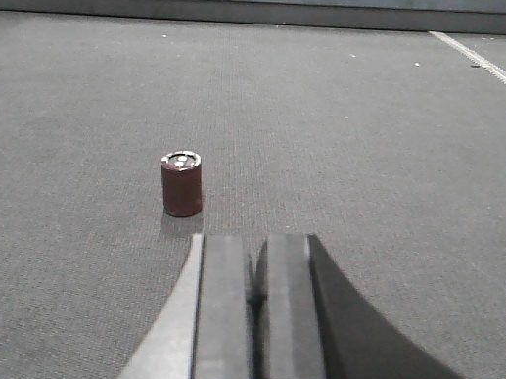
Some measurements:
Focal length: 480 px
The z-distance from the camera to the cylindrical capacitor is 36.1 centimeters.
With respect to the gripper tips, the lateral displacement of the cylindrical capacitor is 5.1 centimeters to the left.
